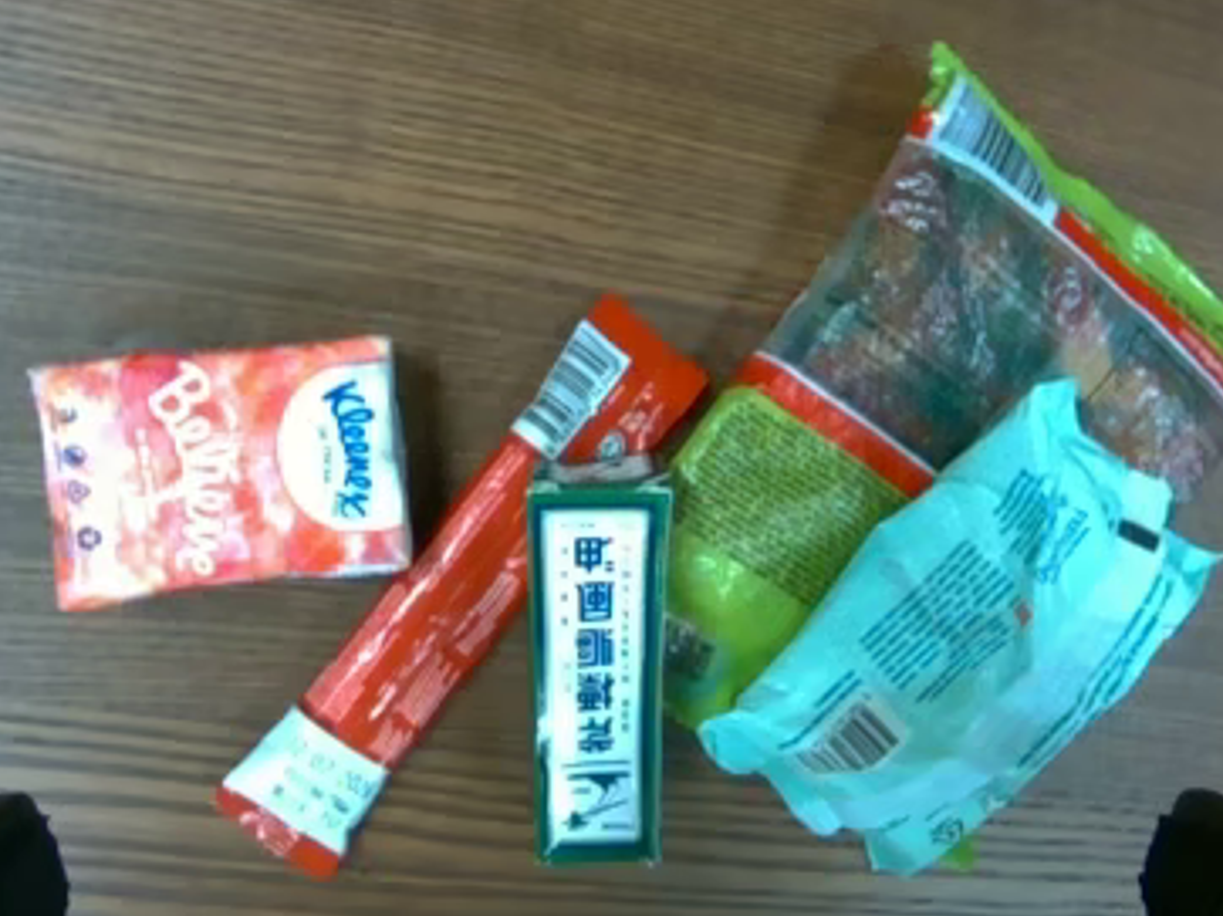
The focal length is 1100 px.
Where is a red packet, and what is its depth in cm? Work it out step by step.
Position in the image: (221, 451)
Endpoints: (47, 488), (400, 446)
Size in pixels = √((400 − 47)² + (488 − 446)²) = 355 px
True size ≈ 7.1 cm
Depth = focal length × true size ÷ size in pixels = 1100 × 7.1 ÷ 355 = 22.0 cm
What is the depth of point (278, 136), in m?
0.253
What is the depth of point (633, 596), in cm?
24.7
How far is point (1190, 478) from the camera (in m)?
0.293
